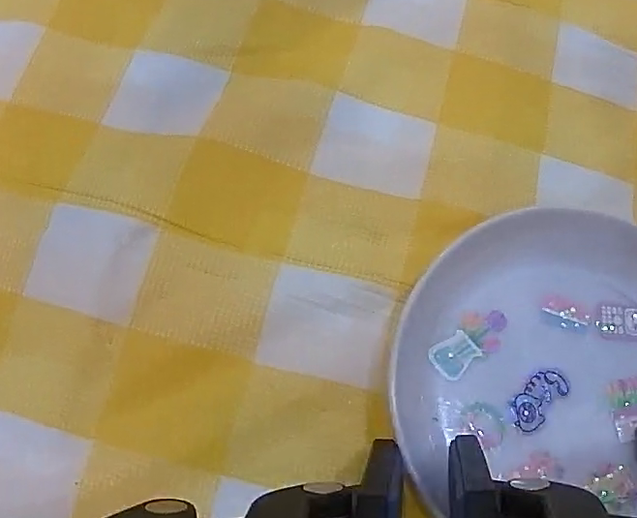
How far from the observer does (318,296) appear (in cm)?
17.8

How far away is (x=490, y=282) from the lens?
6.99 inches

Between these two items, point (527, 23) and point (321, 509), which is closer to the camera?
point (321, 509)

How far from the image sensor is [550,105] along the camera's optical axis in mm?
208

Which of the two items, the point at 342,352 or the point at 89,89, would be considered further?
the point at 89,89

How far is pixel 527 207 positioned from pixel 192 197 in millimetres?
86

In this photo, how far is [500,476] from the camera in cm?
16.0

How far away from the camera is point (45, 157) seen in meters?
0.188

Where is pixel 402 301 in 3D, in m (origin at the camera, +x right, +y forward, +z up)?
(0.021, 0.179, -0.011)

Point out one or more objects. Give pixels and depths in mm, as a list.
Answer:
- yellow-and-white checked tablecloth (140,25): 208 mm

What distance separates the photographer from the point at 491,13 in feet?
0.723

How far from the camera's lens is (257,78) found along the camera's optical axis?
0.664 feet

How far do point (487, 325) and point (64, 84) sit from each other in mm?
136

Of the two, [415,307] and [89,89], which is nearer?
[415,307]

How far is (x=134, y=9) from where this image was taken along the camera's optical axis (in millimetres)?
210

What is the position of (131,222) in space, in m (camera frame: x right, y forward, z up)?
(-0.049, 0.183, 0.010)

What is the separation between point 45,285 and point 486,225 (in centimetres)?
11.3

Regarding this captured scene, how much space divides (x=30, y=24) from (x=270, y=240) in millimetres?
107
